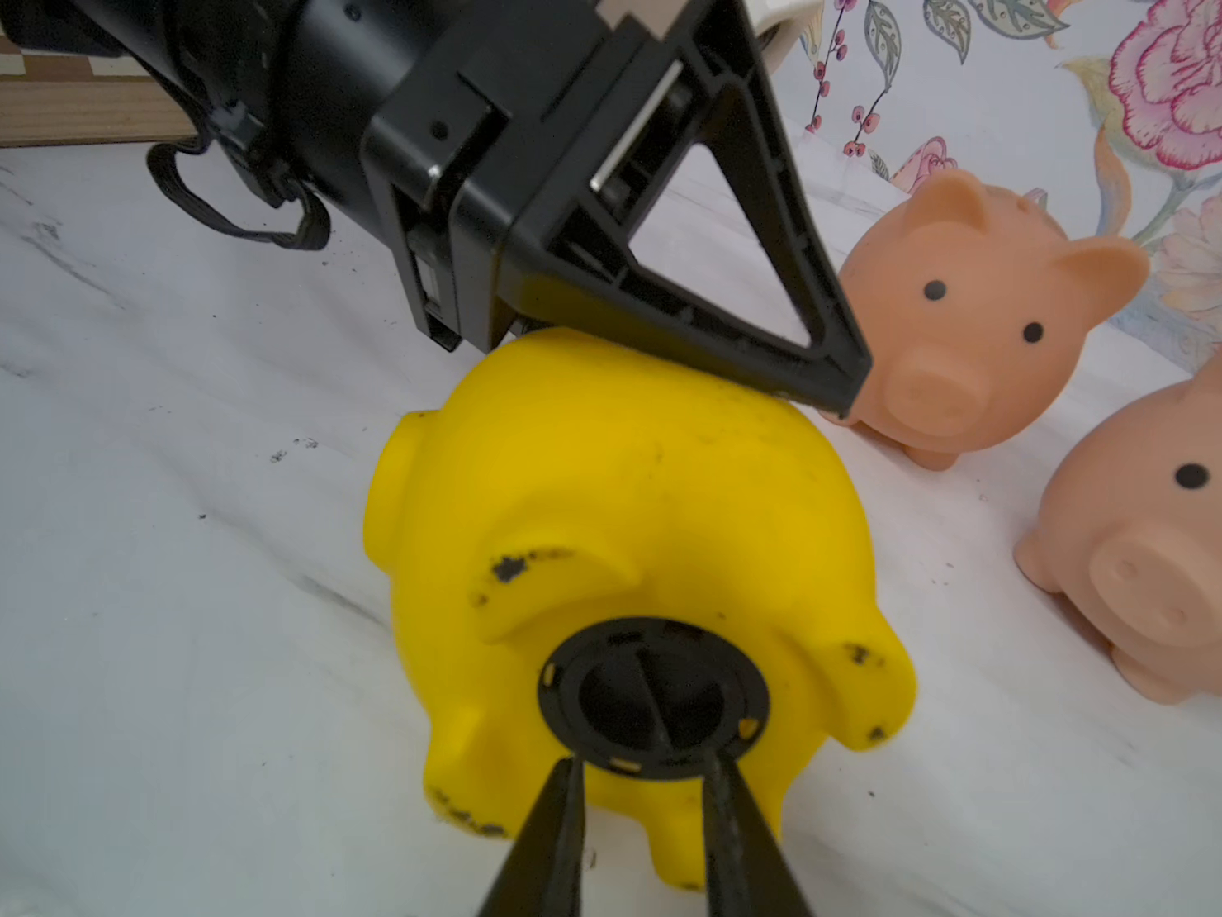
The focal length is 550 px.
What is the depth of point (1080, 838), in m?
0.173
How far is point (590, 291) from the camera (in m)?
0.095
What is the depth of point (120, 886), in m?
0.122
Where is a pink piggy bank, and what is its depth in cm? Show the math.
Location: (981, 297)
Opposite edges: (863, 237), (1060, 389)
Size in the image = sqrt((1060 - 863)^2 + (389 - 237)^2) = 249 px
Physical size ≈ 9.6 cm
Distance from the camera = focal length * physical size / size in the image = 550 * 9.6 / 249 = 21.2 cm
